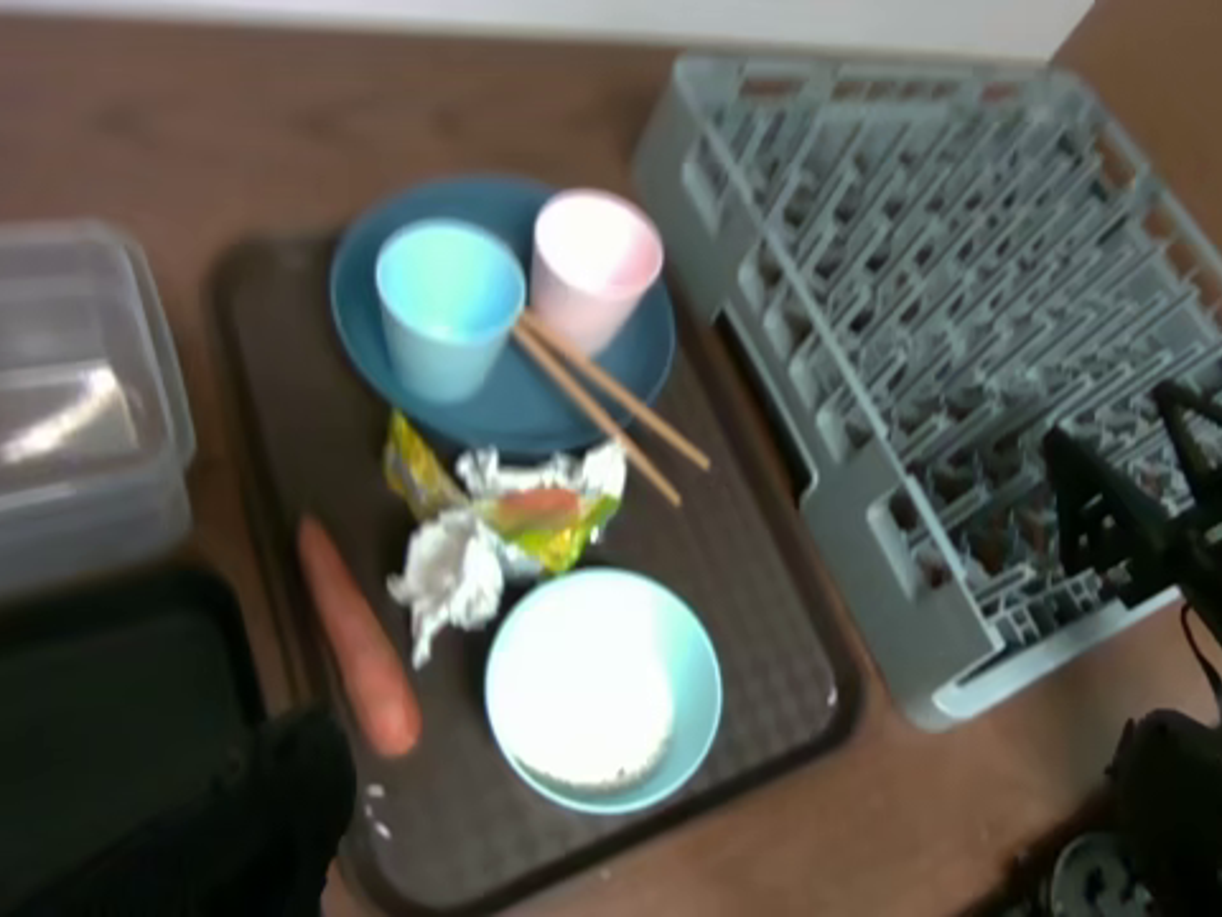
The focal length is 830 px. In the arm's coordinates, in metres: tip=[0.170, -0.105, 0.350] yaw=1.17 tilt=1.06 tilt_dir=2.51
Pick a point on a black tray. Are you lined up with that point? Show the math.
Black tray: at (482, 841)
Where the gripper would land if it went straight down: (429, 914)
Error right in the picture ≈ 0.019 m
Error up in the picture ≈ 0.032 m
Picture right, in the arm's axes = (cos(yaw), sin(yaw)) = (cos(1.17), sin(1.17)) = (0.390, 0.921)
Picture up, in the arm's axes = (-sin(yaw), cos(yaw)) = (-0.921, 0.390)
Move = error right × picture right + error up × picture up = 0.019 × (0.390, 0.921) + 0.032 × (-0.921, 0.390) = (-0.022, 0.030) m
New position = tip + move = (0.170, -0.105) + (-0.022, 0.030) = (0.148, -0.075) m
Distance to move = √((-0.022)² + 0.030²) = 0.037 m
Lined up (within 0.02 m)? 0.037 ≥ 0.02, so no
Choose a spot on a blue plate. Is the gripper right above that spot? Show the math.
Blue plate: at (520, 419)
Where the gripper would land if it went straight down: (429, 914)
Error right in the picture ≈ 0.001 m
Error up in the picture ≈ 0.270 m
Picture right, in the arm's axes = (cos(yaw), sin(yaw)) = (cos(1.17), sin(1.17)) = (0.390, 0.921)
Picture up, in the arm's axes = (-sin(yaw), cos(yaw)) = (-0.921, 0.390)
Move = error right × picture right + error up × picture up = 0.001 × (0.390, 0.921) + 0.270 × (-0.921, 0.390) = (-0.248, 0.106) m
New position = tip + move = (0.170, -0.105) + (-0.248, 0.106) = (-0.078, 0.001) m
Distance to move = √((-0.248)² + 0.106²) = 0.270 m
Lined up (within 0.02 m)? 0.270 ≥ 0.02, so no
